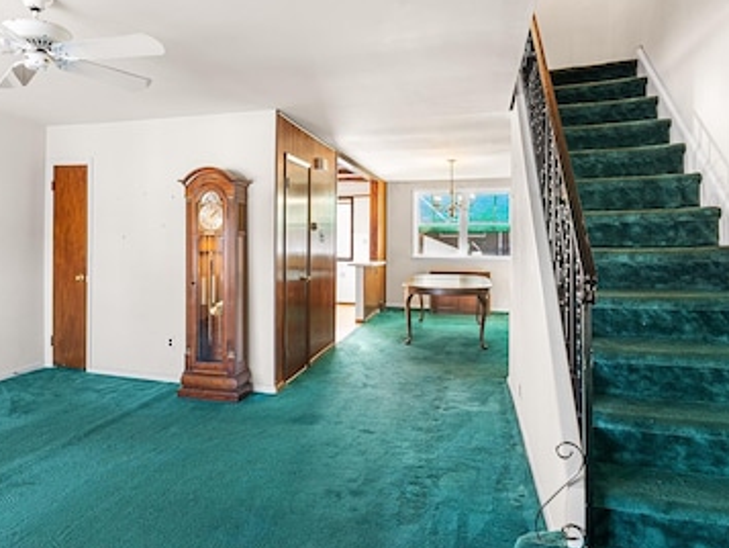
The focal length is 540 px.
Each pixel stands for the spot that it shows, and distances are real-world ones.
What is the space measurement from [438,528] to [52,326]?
4335 millimetres

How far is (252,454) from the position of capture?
3.21 metres

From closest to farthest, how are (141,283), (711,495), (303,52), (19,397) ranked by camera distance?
1. (711,495)
2. (303,52)
3. (19,397)
4. (141,283)

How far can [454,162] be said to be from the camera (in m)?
7.86

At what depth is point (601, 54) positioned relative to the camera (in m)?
5.07

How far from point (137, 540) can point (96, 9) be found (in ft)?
8.06

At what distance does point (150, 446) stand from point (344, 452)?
1216mm

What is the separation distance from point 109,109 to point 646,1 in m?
4.32

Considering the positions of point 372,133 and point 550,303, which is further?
point 372,133

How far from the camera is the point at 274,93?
3.98 meters

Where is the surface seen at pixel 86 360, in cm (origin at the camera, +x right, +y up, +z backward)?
(-274, -85, -495)

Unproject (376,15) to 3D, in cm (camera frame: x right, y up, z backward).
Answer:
(4, 130, -268)

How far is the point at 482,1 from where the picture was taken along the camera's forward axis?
2.58 metres

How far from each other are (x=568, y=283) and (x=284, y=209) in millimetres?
2856

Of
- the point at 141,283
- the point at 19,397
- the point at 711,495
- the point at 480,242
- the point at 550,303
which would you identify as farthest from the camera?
the point at 480,242

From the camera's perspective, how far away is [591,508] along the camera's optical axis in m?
2.05

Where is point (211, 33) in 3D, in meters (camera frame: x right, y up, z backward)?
(-0.84, 1.30, -2.79)

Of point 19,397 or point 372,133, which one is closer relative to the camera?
point 19,397

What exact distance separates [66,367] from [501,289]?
276 inches

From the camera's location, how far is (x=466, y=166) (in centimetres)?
839

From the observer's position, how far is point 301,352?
5.24 meters

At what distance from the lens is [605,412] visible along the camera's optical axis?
2342mm

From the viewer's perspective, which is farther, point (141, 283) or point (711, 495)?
point (141, 283)
